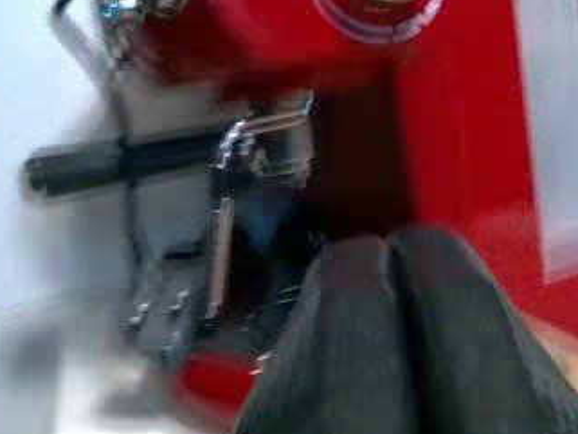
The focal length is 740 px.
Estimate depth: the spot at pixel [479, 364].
Estimated at 0.064 meters.
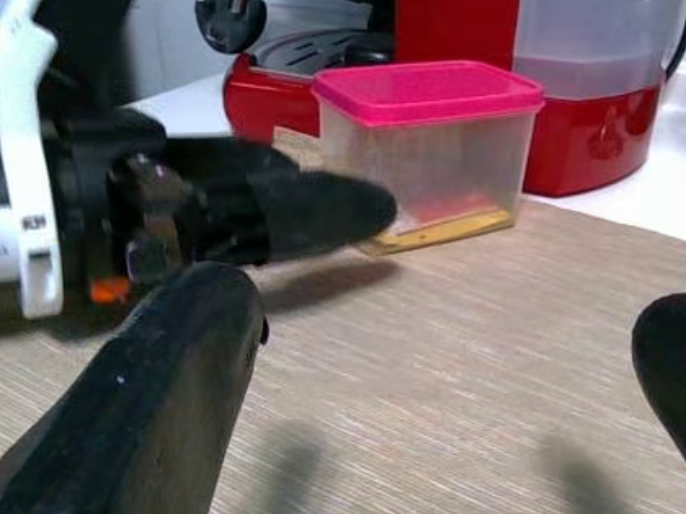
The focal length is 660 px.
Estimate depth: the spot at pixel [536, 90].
Estimated at 0.280 meters.
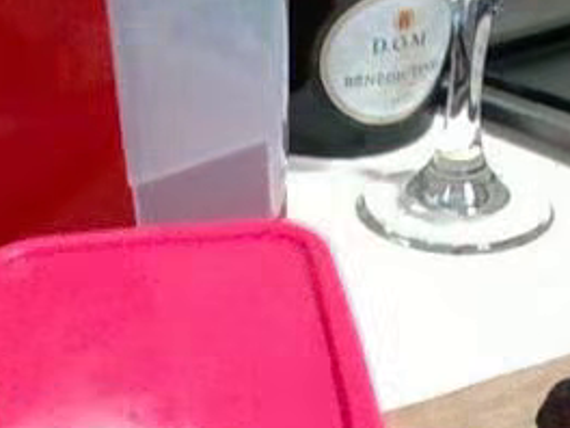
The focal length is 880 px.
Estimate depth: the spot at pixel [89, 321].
Estimated at 0.141 meters.
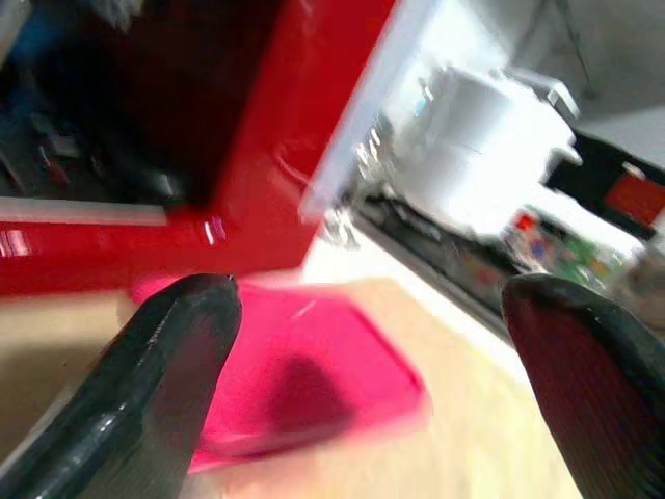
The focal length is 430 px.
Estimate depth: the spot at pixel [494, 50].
Estimated at 0.844 meters.
